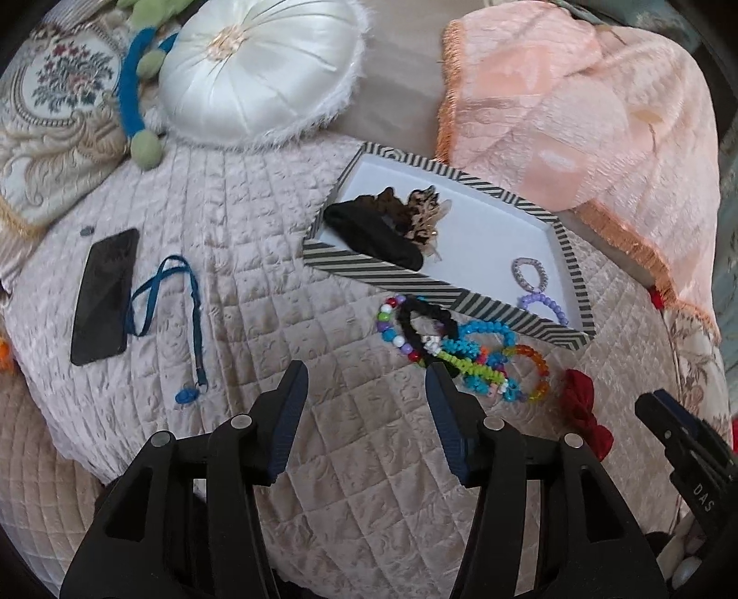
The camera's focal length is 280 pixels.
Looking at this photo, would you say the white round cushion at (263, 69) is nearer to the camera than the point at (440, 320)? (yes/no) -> no
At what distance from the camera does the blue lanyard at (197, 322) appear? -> 19.7 cm
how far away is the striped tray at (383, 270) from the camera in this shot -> 24.3 cm
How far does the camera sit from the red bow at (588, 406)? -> 20.8 cm
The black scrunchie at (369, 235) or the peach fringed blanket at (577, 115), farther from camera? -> the peach fringed blanket
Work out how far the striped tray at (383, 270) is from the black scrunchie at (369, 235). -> 3.4 cm
